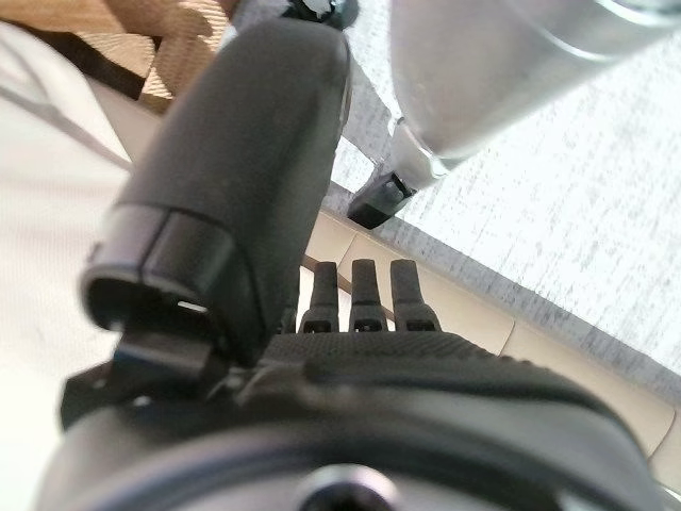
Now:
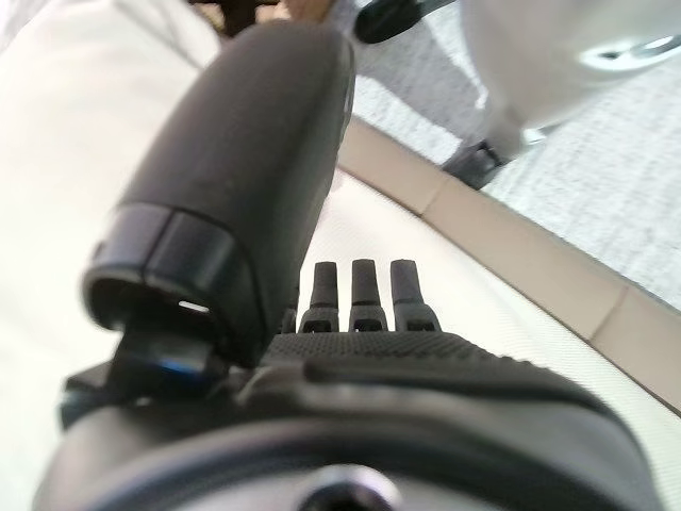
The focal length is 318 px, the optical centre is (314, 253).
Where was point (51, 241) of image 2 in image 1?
out of view
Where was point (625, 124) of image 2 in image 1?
[512, 151]
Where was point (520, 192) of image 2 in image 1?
[429, 216]
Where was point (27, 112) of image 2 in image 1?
out of view
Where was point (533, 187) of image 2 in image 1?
[439, 212]
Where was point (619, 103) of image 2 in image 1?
[507, 132]
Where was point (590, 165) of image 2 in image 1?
[485, 189]
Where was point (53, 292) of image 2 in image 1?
out of view
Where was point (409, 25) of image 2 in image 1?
hidden
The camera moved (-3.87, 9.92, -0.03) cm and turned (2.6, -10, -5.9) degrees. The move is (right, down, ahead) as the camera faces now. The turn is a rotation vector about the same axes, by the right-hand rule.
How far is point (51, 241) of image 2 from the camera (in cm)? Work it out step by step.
Match in image 1: out of view, so can't triangulate
Depth by eye ≈ 33.5 cm
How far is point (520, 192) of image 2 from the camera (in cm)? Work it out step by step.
Match in image 1: (429, 216)
Lens distortion: small
Without the rotation = (429, 216) rotated by (-2.6, 10, 5.9) degrees = (499, 244)
Parallax in y = 244 - 192 = 52 px
Pixels from centre = 244 - 253 = -9 px
Depth = (focal length × move down - pixels from centre × move ahead) / parallax = (318 × 9.92 - (-9) × (-0.03)) / 52 = (3154.56 - 0.27) / 52 = 3154.29 / 52 = 60.7 cm
